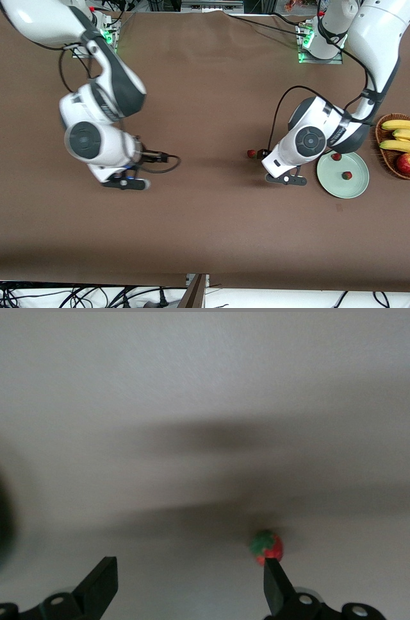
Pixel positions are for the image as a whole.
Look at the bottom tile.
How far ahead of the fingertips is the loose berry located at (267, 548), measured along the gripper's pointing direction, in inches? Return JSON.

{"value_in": 2.6}

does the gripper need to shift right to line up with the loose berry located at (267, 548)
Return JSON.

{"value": true}

